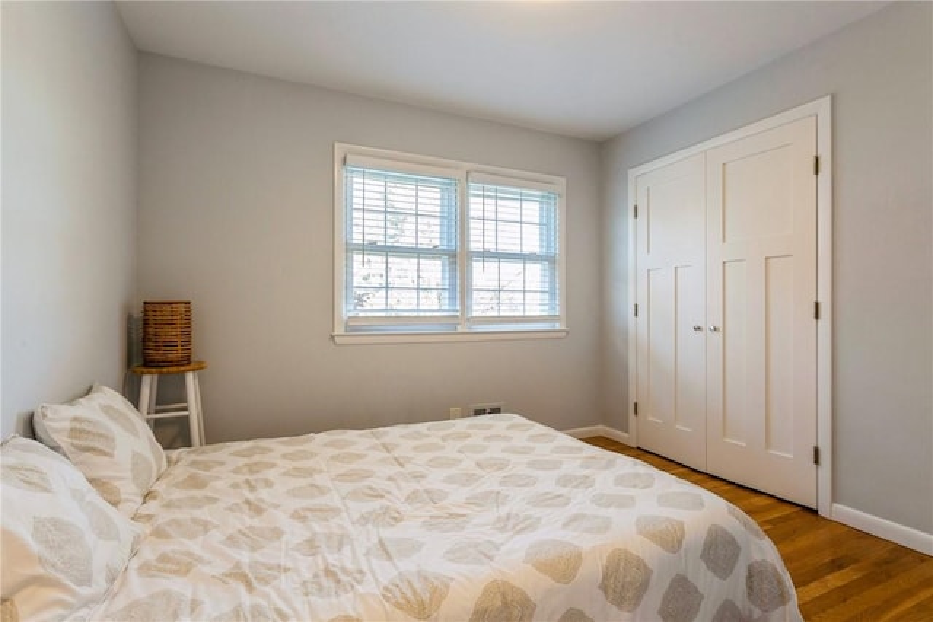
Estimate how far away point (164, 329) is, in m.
2.254
